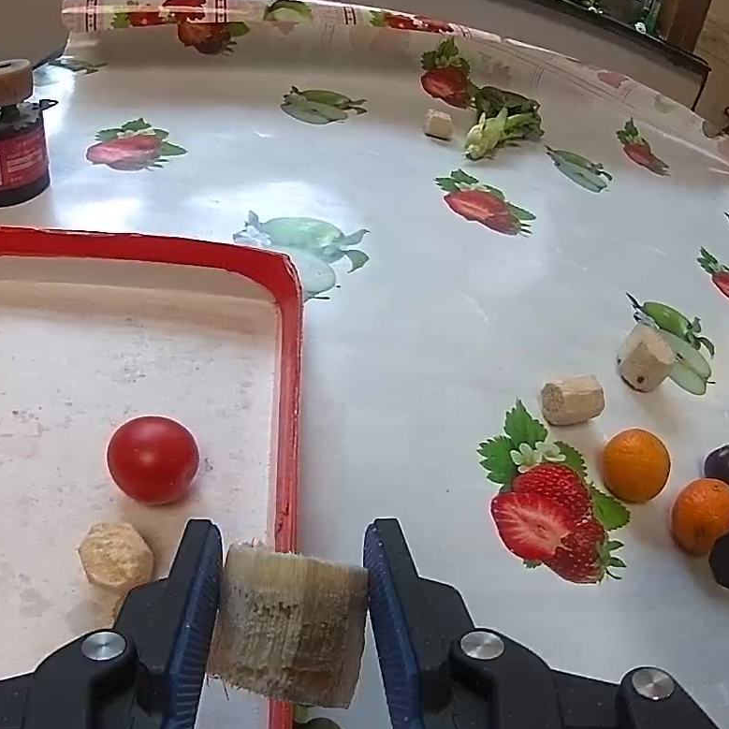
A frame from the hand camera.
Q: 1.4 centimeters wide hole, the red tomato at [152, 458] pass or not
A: no
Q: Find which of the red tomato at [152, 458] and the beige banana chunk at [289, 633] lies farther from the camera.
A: red tomato
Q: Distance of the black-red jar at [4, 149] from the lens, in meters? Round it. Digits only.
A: 0.30
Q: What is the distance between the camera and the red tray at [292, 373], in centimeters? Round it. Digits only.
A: 23
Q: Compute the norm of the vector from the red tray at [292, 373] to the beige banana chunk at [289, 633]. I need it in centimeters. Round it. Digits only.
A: 13
